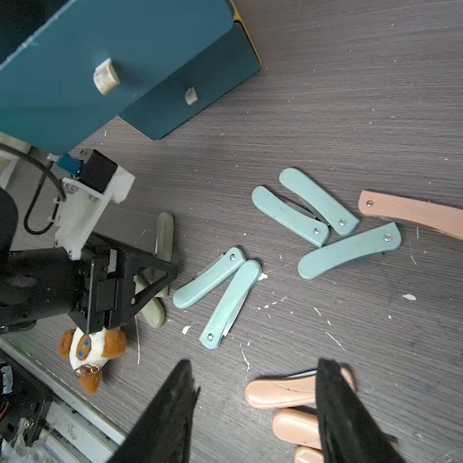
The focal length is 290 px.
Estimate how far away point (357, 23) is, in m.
0.34
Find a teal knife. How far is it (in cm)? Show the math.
Pixel: (248, 272)
Endpoints: (206, 347), (255, 260)
Apparent size = √((255 - 206)² + (347 - 260)²) = 100 px
Real size ≈ 10.0 cm
Depth = focal length · real size / apparent size = 290 · 10.0 / 100 = 29.0 cm
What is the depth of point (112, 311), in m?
0.26
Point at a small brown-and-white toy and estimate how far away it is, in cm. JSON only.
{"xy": [90, 350], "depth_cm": 32.8}
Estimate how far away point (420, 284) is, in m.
0.24
